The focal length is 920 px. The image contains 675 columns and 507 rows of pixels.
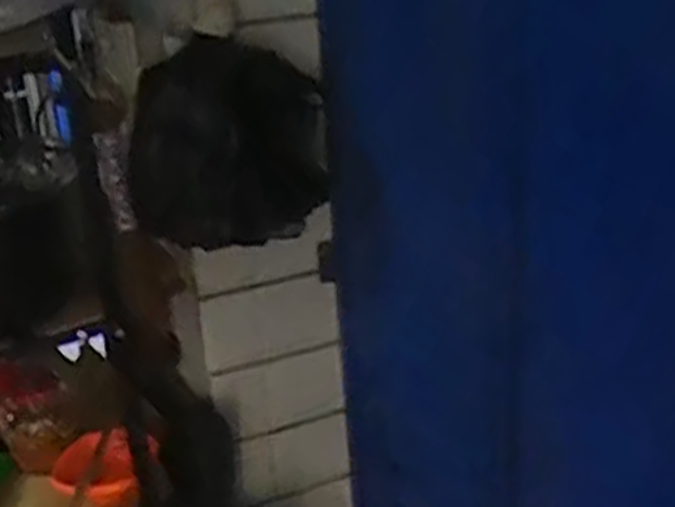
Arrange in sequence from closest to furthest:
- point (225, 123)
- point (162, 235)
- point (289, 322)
1. point (225, 123)
2. point (162, 235)
3. point (289, 322)

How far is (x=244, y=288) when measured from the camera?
3.777 feet

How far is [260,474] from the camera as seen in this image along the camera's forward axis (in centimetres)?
123.4

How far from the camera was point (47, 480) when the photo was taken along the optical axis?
1156 millimetres

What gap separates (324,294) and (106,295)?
0.308 m

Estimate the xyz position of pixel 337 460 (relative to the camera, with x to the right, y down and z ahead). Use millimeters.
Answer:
(0, 290, 1287)

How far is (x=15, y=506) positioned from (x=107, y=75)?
56.5cm

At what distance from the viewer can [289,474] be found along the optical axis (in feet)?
4.061

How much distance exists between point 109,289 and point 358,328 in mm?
348

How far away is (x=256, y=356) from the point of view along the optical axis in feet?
3.933

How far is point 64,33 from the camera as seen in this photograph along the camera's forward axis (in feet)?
2.914

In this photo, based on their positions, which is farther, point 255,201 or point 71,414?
point 71,414

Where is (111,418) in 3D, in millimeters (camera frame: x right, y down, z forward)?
(-298, 218, 1217)

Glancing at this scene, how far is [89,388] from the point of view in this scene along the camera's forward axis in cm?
121.7

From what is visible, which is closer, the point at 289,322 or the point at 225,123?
the point at 225,123

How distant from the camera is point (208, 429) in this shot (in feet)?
3.963

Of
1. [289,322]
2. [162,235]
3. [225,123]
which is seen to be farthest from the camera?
[289,322]

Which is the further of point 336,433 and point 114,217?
point 336,433

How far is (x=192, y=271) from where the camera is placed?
1.110 meters

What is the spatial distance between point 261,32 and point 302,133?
0.510 feet

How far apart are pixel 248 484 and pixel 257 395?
12.2 centimetres

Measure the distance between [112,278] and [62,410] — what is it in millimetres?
308

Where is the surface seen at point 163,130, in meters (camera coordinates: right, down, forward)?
(-0.182, -0.129, 0.966)
